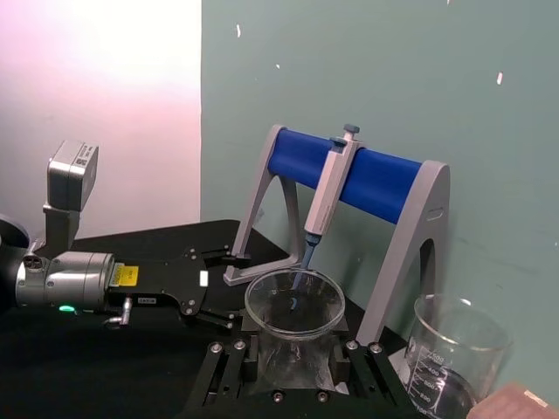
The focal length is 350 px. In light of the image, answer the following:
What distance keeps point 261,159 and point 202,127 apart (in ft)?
1.794

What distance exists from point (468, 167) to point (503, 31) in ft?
0.462

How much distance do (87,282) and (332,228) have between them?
39.9 cm

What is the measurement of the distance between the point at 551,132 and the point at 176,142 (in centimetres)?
90.0

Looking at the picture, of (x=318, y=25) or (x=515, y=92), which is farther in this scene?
(x=318, y=25)

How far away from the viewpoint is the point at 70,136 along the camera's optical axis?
887 millimetres

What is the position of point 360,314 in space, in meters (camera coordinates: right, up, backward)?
(0.131, -0.167, -0.544)

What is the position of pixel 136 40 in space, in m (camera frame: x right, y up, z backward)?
(-0.364, 0.438, -0.882)

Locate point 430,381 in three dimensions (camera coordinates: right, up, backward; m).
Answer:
(0.156, -0.175, -0.348)

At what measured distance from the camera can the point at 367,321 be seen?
1.207ft

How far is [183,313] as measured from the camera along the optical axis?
0.328m

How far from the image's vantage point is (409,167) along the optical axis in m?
0.357

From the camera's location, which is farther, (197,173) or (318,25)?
(197,173)

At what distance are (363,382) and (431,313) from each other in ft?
1.030

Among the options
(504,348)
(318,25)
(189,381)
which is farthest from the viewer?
(318,25)

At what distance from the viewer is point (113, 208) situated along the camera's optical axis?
0.999 meters

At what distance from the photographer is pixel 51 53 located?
811 millimetres

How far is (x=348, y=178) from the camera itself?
0.418 metres

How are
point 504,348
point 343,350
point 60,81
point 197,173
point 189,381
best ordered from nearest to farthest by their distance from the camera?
point 343,350, point 504,348, point 189,381, point 60,81, point 197,173

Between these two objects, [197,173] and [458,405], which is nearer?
[458,405]

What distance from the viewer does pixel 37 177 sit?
88.6cm

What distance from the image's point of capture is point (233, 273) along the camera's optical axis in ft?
1.905

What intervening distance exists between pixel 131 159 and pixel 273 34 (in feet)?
1.790
